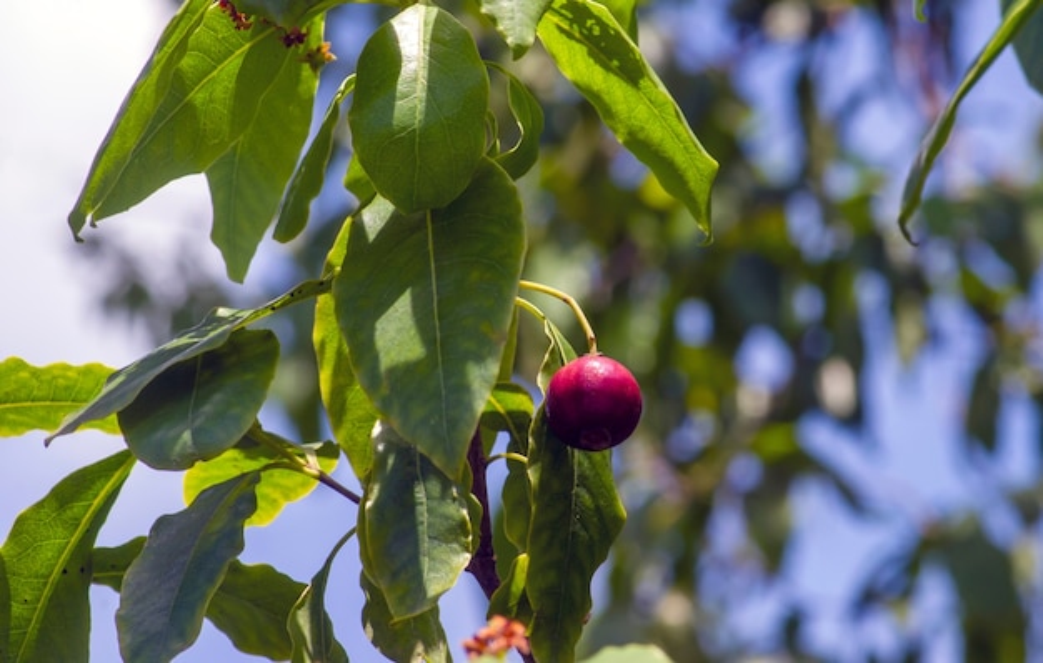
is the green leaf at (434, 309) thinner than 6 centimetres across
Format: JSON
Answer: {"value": true}
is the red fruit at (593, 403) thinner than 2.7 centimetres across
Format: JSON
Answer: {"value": true}
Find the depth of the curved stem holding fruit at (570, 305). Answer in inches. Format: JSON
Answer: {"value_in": 16.4}
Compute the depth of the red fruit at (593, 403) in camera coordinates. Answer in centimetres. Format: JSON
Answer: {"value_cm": 39.9}
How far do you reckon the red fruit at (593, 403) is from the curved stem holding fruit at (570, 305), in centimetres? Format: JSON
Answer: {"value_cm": 2.5}
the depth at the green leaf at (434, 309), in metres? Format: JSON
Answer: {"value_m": 0.384}
